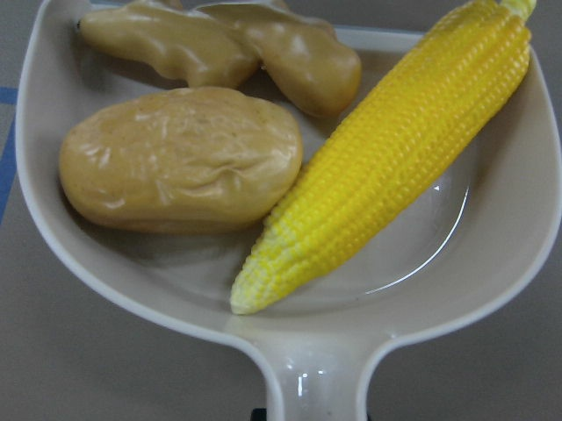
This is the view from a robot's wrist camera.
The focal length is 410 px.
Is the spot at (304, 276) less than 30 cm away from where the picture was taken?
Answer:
Yes.
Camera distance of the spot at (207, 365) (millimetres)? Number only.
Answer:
201
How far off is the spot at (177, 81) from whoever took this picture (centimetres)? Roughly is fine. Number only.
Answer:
21
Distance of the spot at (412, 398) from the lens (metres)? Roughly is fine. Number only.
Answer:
0.20
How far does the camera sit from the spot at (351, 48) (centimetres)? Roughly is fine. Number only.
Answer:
22
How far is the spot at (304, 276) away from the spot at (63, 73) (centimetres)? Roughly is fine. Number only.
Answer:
14
